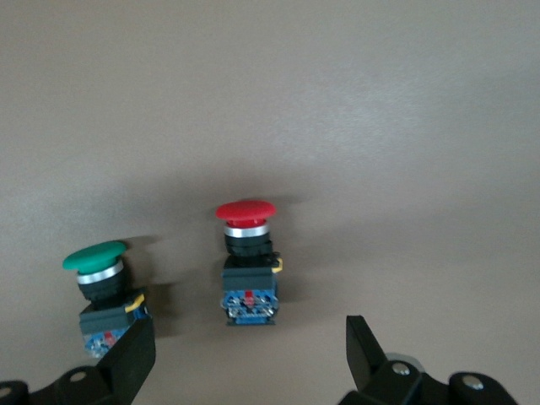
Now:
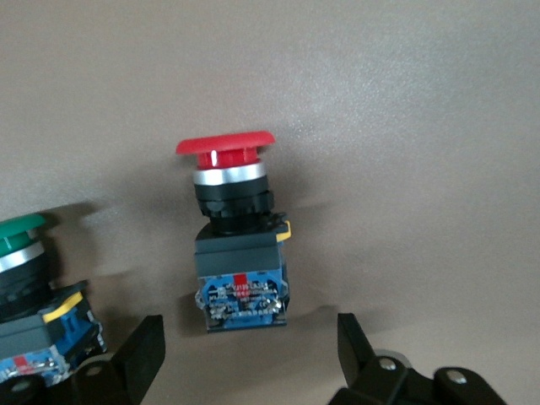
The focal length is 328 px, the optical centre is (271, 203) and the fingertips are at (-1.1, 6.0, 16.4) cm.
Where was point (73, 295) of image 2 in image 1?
[140, 296]
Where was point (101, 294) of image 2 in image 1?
[155, 296]
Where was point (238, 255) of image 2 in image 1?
[248, 279]
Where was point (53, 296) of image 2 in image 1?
[126, 295]
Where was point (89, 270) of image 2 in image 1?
[148, 279]
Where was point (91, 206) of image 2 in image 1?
[153, 238]
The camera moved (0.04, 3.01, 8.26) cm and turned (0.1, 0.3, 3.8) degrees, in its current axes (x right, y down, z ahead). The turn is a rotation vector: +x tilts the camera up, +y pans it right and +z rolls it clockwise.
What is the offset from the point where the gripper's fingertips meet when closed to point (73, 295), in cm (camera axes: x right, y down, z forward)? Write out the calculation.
In image 1: (140, 296)
Lens distortion: small
Without the rotation = (140, 296) rotated by (-0.1, -0.3, -3.8) degrees = (144, 305)
Disparity in x = 144 − 73 = 71 px
Pixels from centre = 144 − 271 = -127 px
Depth = (focal length × move right − pixels from centre × move ahead) ÷ disparity = (328 × 0.04 − (-127) × 8.26) ÷ 71 = (13.12 − (-1049.02)) ÷ 71 = 1062.14 ÷ 71 = 15.0 cm
Right of the camera = (x − centre x) × depth ÷ focal length = (73 − 271) × 15.0 ÷ 328 = -9.1 cm
Down from the camera = (y − centre y) × depth ÷ focal length = (295 − 203) × 15.0 ÷ 328 = 4.2 cm
Offset = (right, down, depth) − fingertips = (-9.1, 4.2, 15.0) − (-1.1, 6.0, 16.4) = (-8.0, -1.8, -1.4) cm
Between the fingers? no
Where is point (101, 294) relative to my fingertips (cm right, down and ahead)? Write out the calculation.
In image 1: (155, 296)
Lens distortion: small
Without the rotation = (155, 296) rotated by (-0.1, -0.3, -3.8) degrees = (159, 304)
Disparity in x = 159 − 101 = 58 px
Pixels from centre = 159 − 271 = -112 px
Depth = (focal length × move right − pixels from centre × move ahead) ÷ disparity = (328 × 0.04 − (-112) × 8.26) ÷ 58 = (13.12 − (-925.12)) ÷ 58 = 938.24 ÷ 58 = 16.2 cm
Right of the camera = (x − centre x) × depth ÷ focal length = (101 − 271) × 16.2 ÷ 328 = -8.4 cm
Down from the camera = (y − centre y) × depth ÷ focal length = (294 − 203) × 16.2 ÷ 328 = 4.5 cm
Offset = (right, down, depth) − fingertips = (-8.4, 4.5, 16.2) − (-1.1, 6.0, 16.4) = (-7.3, -1.5, -0.2) cm
Between the fingers? no
